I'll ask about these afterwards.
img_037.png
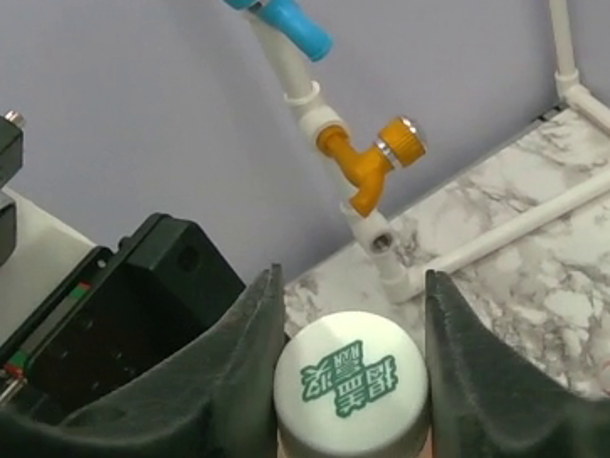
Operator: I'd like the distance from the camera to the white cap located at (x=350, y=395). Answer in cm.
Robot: 11.1
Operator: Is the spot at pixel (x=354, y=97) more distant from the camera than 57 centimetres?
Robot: yes
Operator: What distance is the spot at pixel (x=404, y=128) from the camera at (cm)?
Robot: 52.2
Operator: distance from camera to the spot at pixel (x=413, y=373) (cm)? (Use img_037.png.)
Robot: 11.1
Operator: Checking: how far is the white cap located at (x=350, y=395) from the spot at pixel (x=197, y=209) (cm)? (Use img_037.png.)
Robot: 71.7
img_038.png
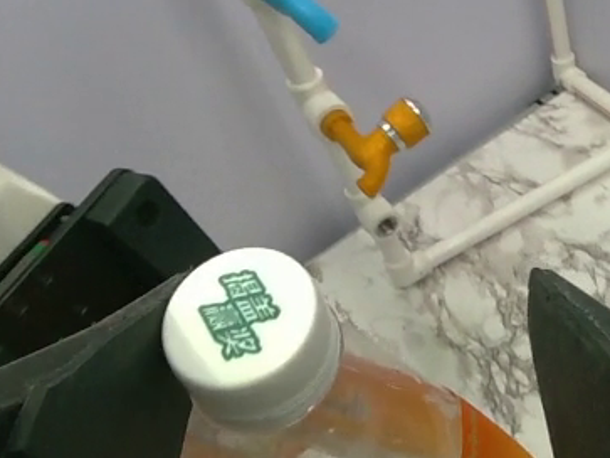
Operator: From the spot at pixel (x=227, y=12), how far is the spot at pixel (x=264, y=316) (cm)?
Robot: 63.9
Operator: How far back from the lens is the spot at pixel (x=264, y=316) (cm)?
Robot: 11.7
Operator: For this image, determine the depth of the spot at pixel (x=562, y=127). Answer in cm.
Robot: 88.5
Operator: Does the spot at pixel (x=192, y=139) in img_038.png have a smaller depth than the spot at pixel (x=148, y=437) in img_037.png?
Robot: no
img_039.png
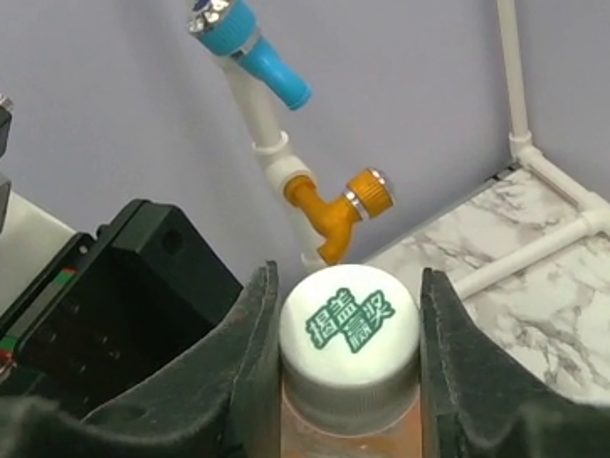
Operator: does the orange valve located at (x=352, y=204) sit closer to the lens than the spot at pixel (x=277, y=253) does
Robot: yes
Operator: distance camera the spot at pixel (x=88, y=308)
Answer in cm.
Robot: 20.1
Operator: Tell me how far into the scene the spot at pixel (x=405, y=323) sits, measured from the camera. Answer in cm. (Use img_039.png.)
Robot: 12.6
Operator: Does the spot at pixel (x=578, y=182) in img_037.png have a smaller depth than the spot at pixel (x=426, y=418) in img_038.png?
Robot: no
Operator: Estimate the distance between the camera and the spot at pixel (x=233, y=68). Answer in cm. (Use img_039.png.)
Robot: 53.3
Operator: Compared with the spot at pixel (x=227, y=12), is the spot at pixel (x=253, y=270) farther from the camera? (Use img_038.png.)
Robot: no
